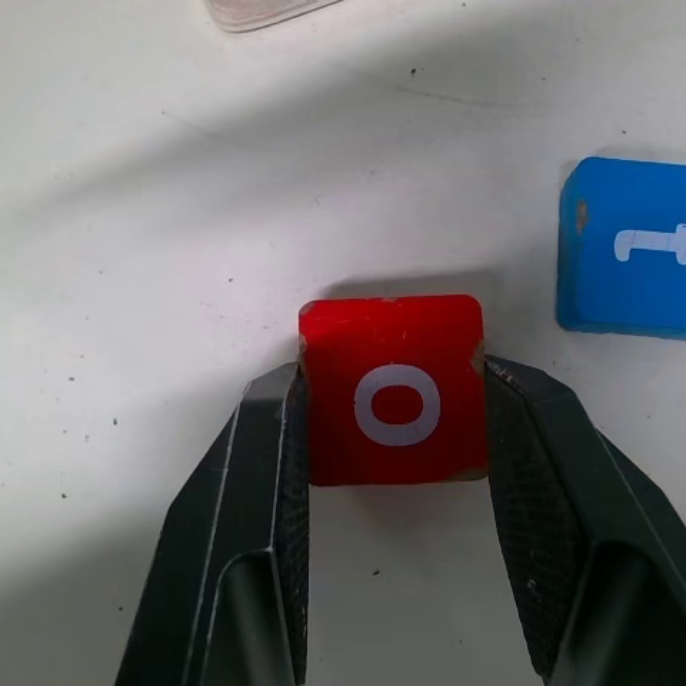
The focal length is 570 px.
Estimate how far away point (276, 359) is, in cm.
11.0
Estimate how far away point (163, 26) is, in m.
0.117
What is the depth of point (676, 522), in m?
0.061
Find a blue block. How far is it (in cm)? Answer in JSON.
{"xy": [653, 250], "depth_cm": 10.1}
